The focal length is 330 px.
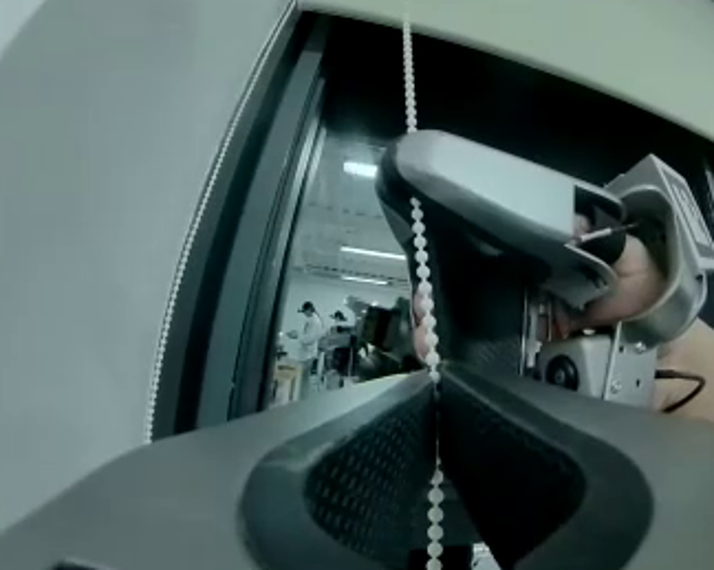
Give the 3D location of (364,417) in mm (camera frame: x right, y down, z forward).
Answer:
(1, 33, 83)

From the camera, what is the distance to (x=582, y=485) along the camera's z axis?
0.05m

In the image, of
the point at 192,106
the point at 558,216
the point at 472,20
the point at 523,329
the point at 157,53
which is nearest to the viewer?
the point at 558,216

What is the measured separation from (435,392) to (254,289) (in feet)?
0.94

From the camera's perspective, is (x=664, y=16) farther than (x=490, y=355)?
Yes

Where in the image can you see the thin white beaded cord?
[408,71]

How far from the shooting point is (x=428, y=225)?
13.9 centimetres

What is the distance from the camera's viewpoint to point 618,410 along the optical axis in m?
0.06

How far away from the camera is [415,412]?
0.323 feet

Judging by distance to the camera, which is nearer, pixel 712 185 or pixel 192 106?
pixel 192 106

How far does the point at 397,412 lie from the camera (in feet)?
0.30

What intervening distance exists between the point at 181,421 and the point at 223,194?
0.730 feet

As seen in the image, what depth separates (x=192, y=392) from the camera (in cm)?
32.1

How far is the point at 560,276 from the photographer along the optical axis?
0.445 feet

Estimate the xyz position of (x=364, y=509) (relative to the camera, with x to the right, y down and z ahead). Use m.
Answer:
(0.000, 0.057, 0.080)

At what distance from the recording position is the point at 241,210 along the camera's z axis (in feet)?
1.17

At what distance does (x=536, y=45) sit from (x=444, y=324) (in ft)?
1.48
